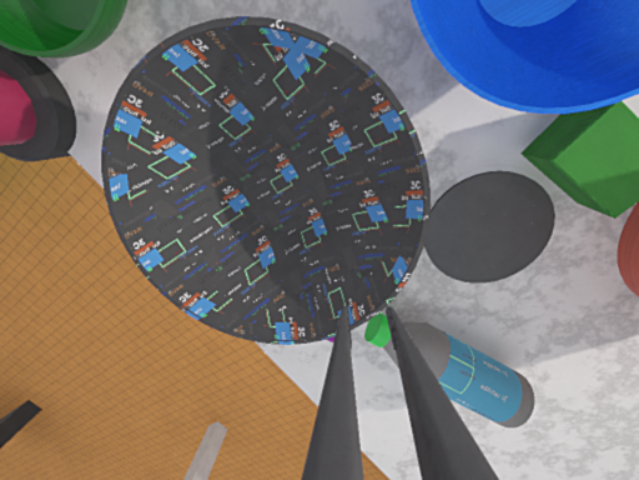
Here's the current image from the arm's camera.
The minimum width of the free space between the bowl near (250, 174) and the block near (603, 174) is 9.0 centimeters.
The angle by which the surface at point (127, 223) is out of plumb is 32 degrees.
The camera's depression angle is 65 degrees.
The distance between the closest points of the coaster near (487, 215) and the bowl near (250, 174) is 5.8 centimeters.
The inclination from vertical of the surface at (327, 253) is 46 degrees.
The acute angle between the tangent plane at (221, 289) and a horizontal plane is 48 degrees.
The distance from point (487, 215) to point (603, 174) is 7.2 centimeters.
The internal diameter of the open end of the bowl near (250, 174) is 20.9 centimeters.
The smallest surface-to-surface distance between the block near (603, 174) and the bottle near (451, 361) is 15.1 centimeters.
